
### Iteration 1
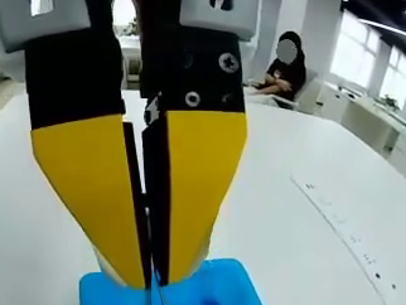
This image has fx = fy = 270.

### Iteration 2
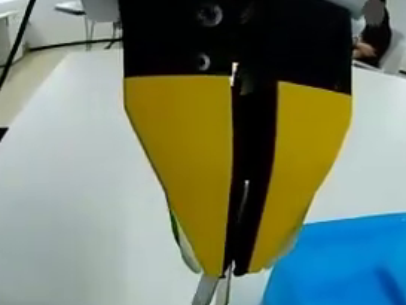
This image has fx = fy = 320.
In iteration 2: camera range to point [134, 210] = 24 centimetres
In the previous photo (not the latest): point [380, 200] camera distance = 50 centimetres
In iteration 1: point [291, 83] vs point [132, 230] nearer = point [132, 230]
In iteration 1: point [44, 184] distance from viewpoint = 31 centimetres
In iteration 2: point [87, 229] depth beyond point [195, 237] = 15 centimetres
